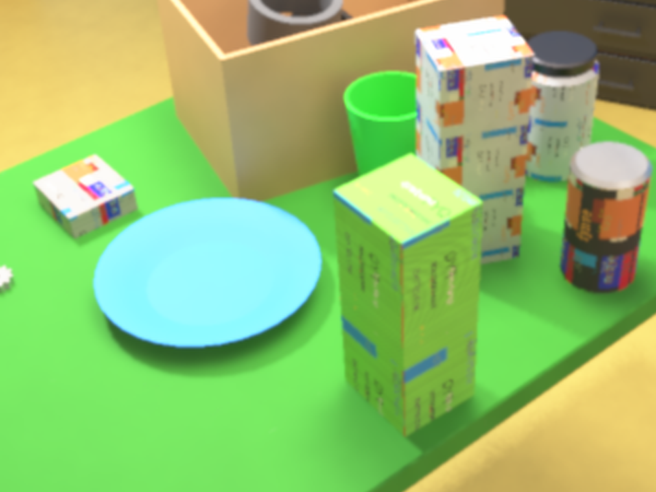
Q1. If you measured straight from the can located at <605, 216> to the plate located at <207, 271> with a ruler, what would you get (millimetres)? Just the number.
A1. 362

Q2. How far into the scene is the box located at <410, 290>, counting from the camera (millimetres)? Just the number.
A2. 761

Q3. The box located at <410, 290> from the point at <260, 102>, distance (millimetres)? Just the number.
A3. 342

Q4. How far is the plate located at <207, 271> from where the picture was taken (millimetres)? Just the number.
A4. 1016

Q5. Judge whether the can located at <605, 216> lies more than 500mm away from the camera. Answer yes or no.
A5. Yes

